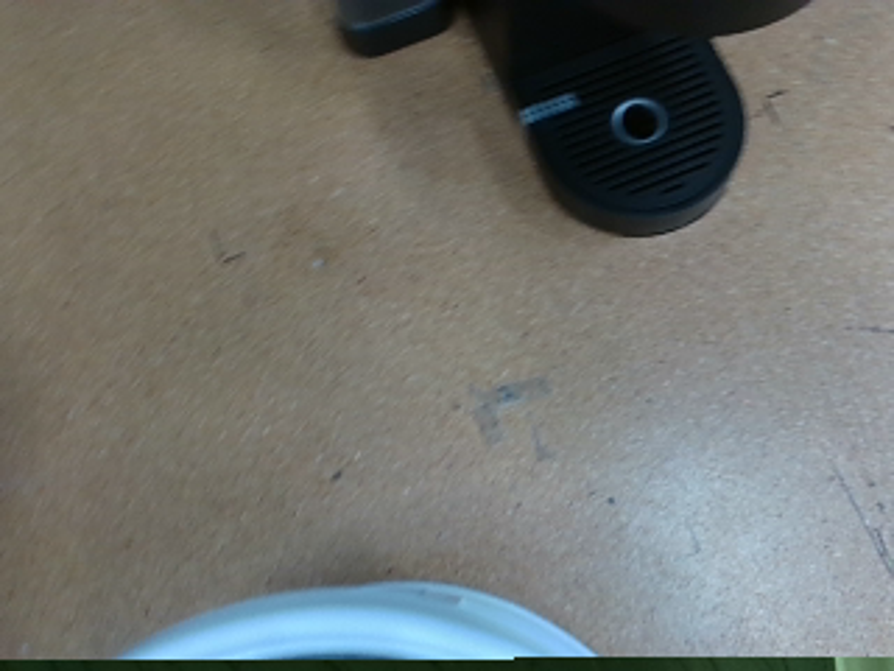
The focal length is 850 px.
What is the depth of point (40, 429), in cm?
49.2
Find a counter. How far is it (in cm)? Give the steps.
Location: (336, 336)
Edges: (447, 32), (447, 580)
Apparent size = 580 - 32 = 548 px
Actual size ≈ 33.1 cm
Distance = focal length · actual size / apparent size = 850 · 33.1 / 548 = 51.3 cm
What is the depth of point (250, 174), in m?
0.53
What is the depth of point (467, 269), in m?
0.50
